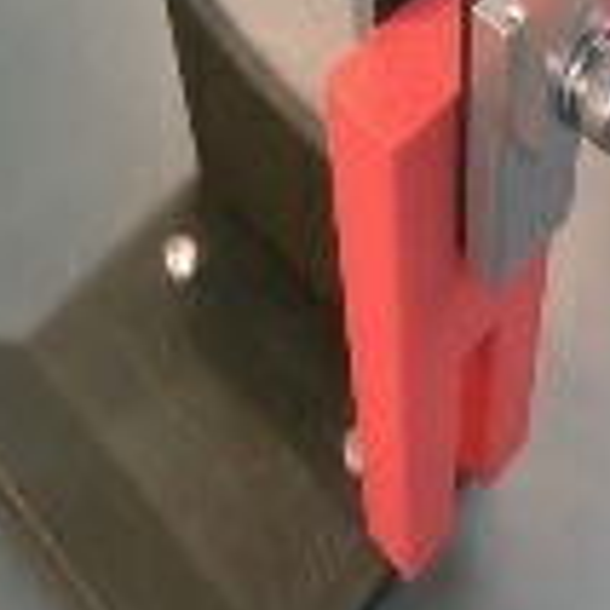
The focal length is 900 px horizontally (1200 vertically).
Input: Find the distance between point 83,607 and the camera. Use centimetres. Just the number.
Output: 20.6
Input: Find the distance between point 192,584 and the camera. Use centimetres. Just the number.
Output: 23.2
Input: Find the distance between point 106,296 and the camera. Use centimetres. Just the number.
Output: 28.4
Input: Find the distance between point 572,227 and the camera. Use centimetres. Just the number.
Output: 28.8
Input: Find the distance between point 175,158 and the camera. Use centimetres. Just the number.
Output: 31.7
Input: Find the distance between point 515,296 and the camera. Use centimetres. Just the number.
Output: 17.8
